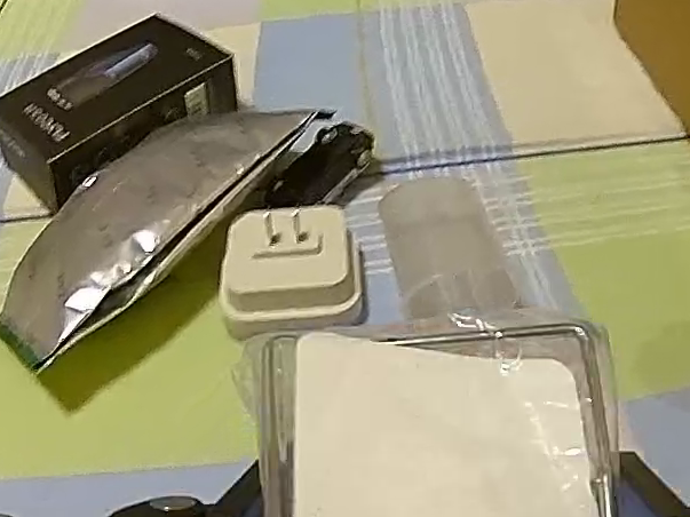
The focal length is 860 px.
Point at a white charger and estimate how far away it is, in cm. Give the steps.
Position in the image: (292, 271)
Opposite edges: (221, 279), (360, 258)
Apparent size = √((360 − 221)² + (279 − 258)²) = 141 px
Real size ≈ 6.3 cm
Distance from the camera = focal length × real size ÷ apparent size = 860 × 6.3 ÷ 141 = 38.4 cm
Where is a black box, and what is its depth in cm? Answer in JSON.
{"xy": [69, 121], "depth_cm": 42.1}
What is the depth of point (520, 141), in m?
0.49
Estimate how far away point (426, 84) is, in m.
0.53
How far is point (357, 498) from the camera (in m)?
0.13
